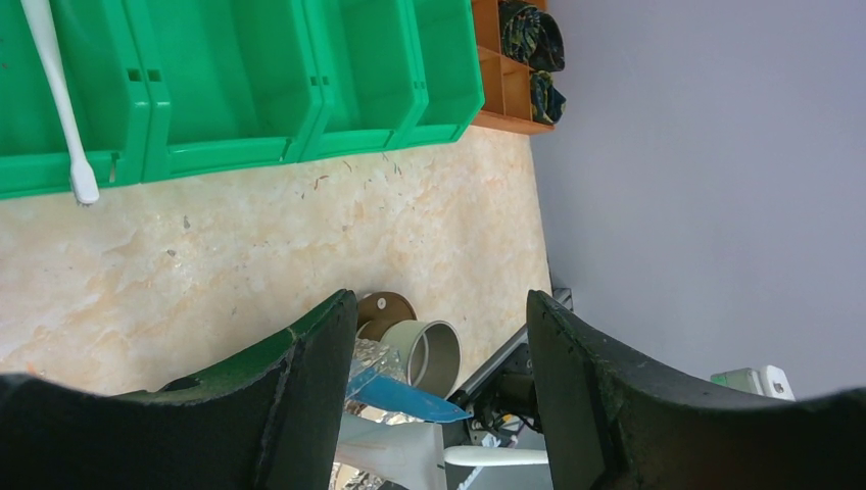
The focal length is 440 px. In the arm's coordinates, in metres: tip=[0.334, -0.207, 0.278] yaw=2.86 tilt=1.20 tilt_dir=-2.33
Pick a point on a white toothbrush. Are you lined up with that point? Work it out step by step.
White toothbrush: pixel (43, 36)
Spot straight below the gripper: (164, 296)
Error right in the image: about -0.084 m
Error up in the image: about 0.146 m
Image right, in the arm's axes = (cos(yaw), sin(yaw)) = (cos(2.86), sin(2.86)) = (-0.961, 0.278)
Image up, in the arm's axes = (-sin(yaw), cos(yaw)) = (-0.278, -0.961)
Move = error right * image right + error up * image up = -0.084 * (-0.961, 0.278) + 0.146 * (-0.278, -0.961) = (0.040, -0.164) m
Target = tip + move = (0.334, -0.207) + (0.040, -0.164) = (0.374, -0.371) m
Length of the move = sqrt(0.040^2 + (-0.164)^2) = 0.169 m
Lined up (within 0.02 m)? 0.169 >= 0.02, so no
